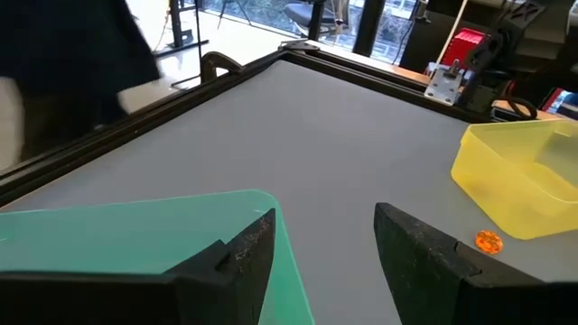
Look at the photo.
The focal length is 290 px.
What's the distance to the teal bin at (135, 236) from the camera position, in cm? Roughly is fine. 21
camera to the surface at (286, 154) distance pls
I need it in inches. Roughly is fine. 14
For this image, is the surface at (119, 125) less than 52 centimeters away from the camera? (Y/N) Y
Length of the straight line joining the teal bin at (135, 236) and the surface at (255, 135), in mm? 205
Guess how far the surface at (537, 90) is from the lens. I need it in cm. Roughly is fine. 72
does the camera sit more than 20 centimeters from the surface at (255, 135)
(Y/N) Y
